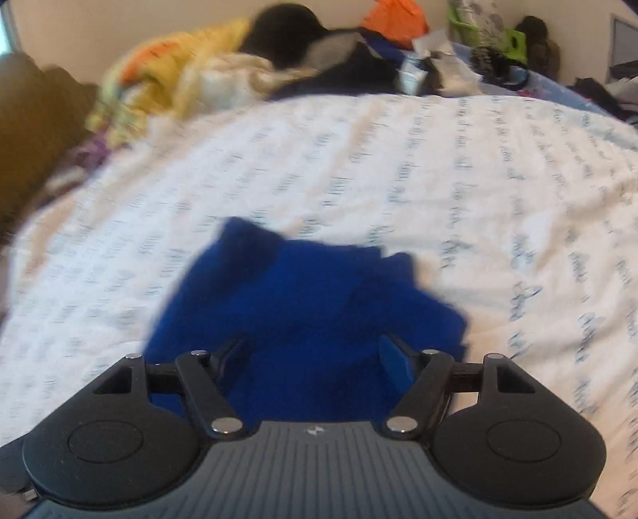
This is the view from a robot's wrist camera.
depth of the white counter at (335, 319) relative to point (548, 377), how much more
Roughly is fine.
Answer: No white counter in this image.
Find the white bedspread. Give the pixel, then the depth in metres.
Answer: (439, 180), 0.30 metres
